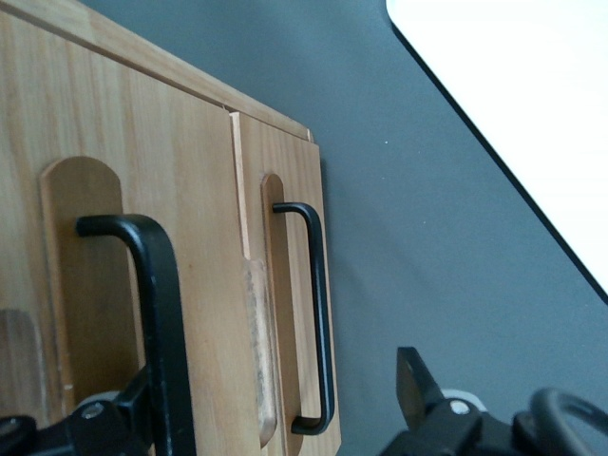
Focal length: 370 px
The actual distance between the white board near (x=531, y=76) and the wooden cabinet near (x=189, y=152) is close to 29 cm.
